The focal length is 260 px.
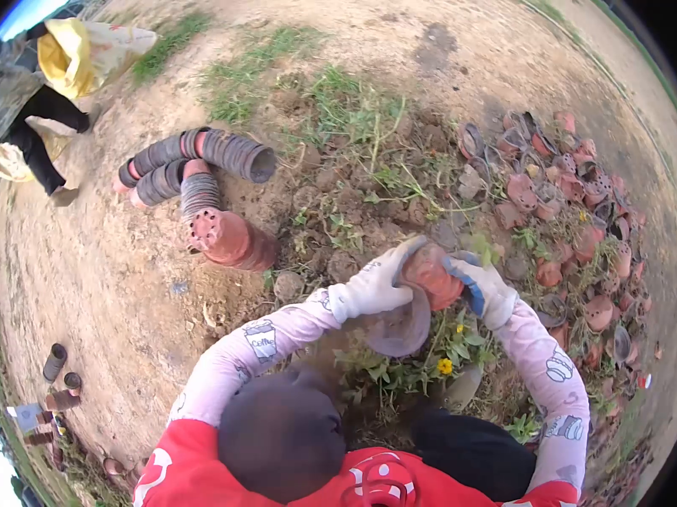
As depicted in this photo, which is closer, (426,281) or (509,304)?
(509,304)

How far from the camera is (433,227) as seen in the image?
54.3 cm

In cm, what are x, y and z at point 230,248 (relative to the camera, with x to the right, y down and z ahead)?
(-18.3, -0.9, 41.8)

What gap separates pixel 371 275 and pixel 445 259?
0.11m

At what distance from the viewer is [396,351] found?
367 mm

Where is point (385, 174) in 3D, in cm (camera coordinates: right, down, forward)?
(9.5, -15.8, 49.4)

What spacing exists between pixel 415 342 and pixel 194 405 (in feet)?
1.05

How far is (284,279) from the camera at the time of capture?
22.45 inches

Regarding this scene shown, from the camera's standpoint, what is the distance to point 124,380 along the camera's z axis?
24.33 inches

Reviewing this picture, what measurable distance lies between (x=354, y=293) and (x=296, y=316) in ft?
0.28

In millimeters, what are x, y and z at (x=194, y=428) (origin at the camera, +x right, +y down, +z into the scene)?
(-125, 154, 163)

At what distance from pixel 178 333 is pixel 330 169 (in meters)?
0.61

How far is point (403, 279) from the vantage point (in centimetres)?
38.1

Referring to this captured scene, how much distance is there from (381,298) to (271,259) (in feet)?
1.05

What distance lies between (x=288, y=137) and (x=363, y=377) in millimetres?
613

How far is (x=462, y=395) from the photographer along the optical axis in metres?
0.49

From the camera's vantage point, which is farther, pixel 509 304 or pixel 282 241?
pixel 282 241

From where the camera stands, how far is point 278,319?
13.29 inches

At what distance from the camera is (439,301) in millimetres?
363

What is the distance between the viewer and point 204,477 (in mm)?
105

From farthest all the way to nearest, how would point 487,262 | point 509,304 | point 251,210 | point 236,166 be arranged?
1. point 251,210
2. point 236,166
3. point 487,262
4. point 509,304

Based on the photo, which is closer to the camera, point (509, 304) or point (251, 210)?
point (509, 304)

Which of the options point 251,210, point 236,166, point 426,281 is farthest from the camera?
point 251,210
